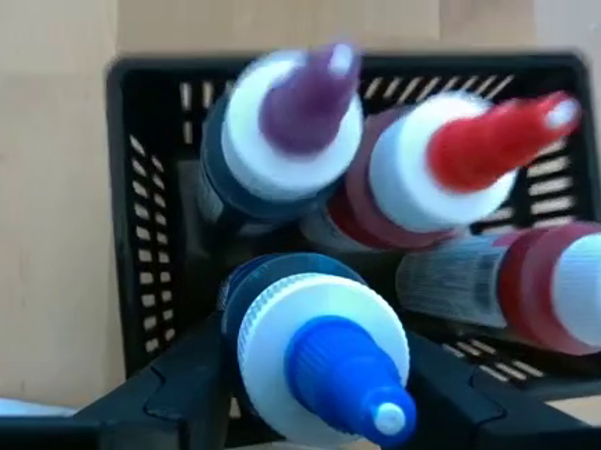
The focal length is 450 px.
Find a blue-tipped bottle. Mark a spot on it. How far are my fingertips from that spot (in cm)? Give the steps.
Where the fingertips would meet: pixel (295, 330), depth ≈ 11.0 cm
Blue-tipped bottle: pixel (322, 362), depth ≈ 6.1 cm
Ahead = object depth − fingertip depth = 6.1 − 11.0 = -4.9 cm
Right of the fingertips ≈ -0.1 cm
Down from the fingertips ≈ -0.4 cm
Distance = √(ahead² + right² + down²) = √((-4.9)² + (-0.1)² + (-0.4)²) = 4.9 cm
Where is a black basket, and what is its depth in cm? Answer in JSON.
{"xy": [140, 207], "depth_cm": 13.9}
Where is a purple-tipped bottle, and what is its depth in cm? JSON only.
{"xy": [283, 118], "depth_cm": 7.9}
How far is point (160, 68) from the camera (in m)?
0.128
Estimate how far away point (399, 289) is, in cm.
18.6
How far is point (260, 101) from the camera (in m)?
0.085
